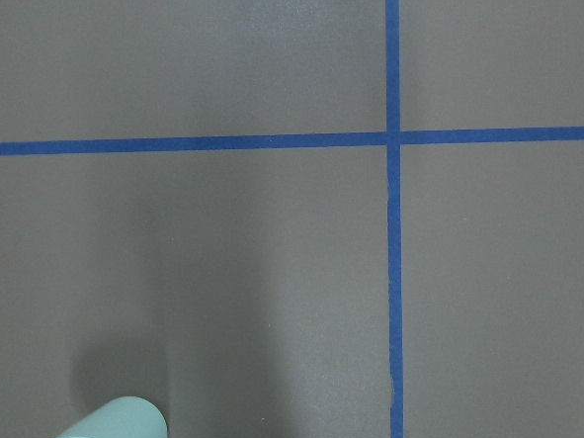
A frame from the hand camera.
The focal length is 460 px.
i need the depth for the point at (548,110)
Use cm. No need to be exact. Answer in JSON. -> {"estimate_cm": 34}
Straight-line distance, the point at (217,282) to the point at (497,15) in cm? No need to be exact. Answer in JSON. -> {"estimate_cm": 29}
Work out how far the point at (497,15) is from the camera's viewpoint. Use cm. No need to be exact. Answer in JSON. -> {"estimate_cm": 34}
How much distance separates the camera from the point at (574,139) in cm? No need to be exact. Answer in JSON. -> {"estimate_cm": 34}
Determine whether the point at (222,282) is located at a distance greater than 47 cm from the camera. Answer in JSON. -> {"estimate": false}
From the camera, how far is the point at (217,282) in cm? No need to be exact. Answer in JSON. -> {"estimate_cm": 35}
